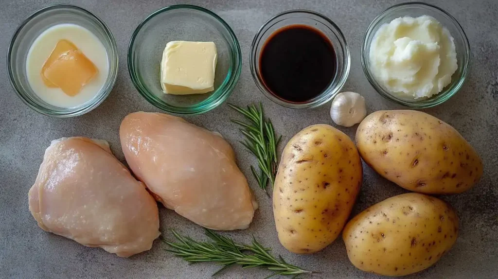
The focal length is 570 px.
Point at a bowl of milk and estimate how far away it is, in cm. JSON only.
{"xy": [62, 61], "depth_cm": 50.5}
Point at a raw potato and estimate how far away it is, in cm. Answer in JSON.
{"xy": [315, 188], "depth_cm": 46.8}
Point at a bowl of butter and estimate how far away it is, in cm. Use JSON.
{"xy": [185, 60], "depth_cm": 50.2}
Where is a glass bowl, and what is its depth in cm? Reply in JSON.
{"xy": [34, 32], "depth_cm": 52.1}
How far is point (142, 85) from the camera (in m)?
0.516
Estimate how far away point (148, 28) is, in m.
0.528
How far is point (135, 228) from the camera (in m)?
0.509
